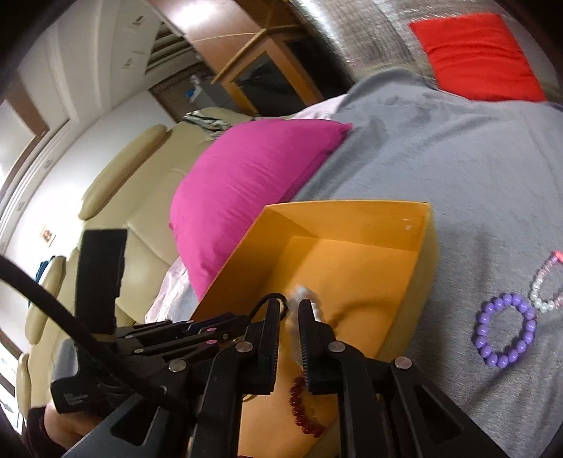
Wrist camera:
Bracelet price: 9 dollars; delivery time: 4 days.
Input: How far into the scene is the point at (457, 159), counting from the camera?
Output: Depth: 21.1 centimetres.
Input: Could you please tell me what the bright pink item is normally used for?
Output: Resting or cushioning the body
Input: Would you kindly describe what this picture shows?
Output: A black gripper reaches into an open orange box on a grey fabric surface, with beaded bracelets to the right and pink and red cushions and cream seats behind.
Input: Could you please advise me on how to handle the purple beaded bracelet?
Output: Grip it gently and lift it without pulling hard, so that its string doesn't stretch or snap.
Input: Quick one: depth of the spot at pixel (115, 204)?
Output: 60.7 centimetres.
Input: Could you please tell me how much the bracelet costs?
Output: 9 dollars
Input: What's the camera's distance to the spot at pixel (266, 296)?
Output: Estimated at 25.8 centimetres.
